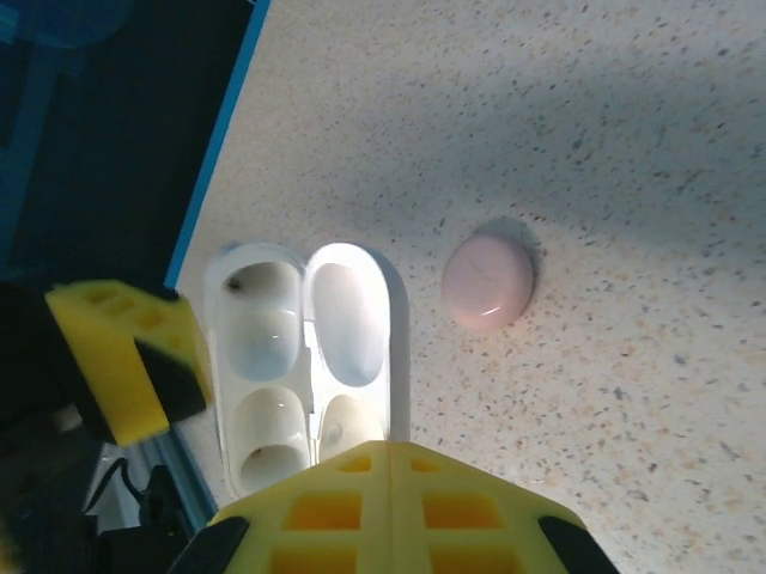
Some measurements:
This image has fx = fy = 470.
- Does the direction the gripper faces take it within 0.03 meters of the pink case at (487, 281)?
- no
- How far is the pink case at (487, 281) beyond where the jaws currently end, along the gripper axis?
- 13.4 centimeters
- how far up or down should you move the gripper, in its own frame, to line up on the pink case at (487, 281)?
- down 2.2 centimeters
